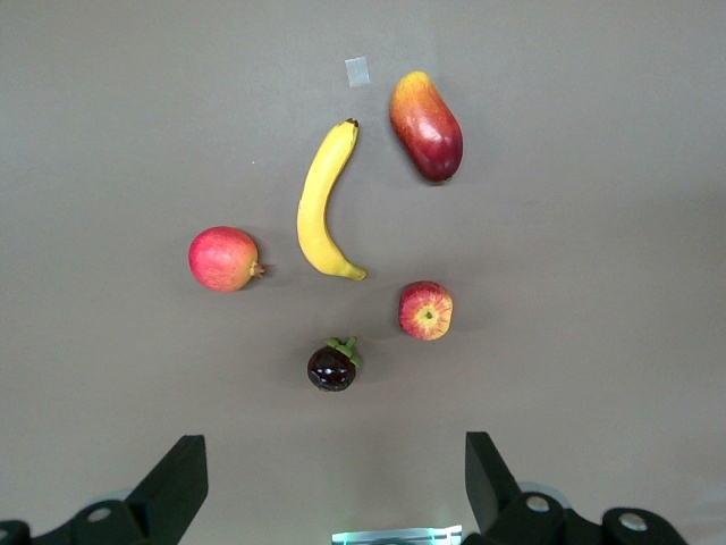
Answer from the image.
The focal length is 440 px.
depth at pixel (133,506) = 11.3 cm
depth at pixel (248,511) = 65.4 cm
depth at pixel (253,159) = 52.9 cm
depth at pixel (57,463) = 63.4 cm
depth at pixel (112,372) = 59.8 cm
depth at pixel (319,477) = 63.9 cm
